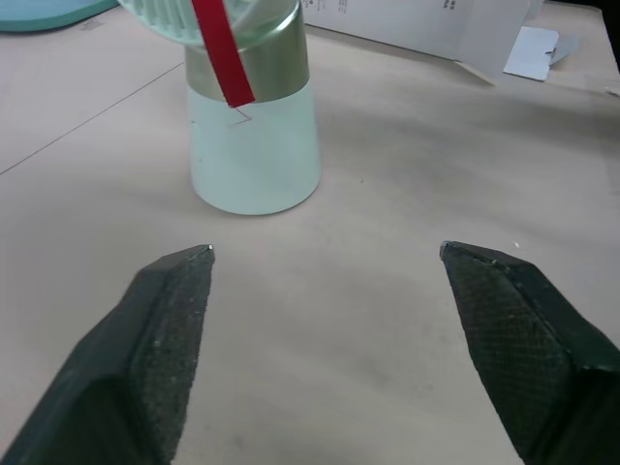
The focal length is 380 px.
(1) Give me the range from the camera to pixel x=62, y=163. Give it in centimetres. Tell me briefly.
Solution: Approximately 24.3cm.
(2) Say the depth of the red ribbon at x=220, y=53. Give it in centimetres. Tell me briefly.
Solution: The red ribbon at x=220, y=53 sits about 13.2cm away.
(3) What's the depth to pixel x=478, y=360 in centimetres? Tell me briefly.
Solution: Looks like 8.4cm.
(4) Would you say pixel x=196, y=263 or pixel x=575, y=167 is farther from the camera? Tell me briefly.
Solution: The farther one is pixel x=575, y=167.
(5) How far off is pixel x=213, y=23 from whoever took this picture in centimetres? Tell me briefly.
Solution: 12.3cm.
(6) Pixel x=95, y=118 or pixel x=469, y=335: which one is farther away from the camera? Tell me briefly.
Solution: pixel x=95, y=118
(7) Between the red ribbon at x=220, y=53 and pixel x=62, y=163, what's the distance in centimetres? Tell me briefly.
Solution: Around 17.0cm.
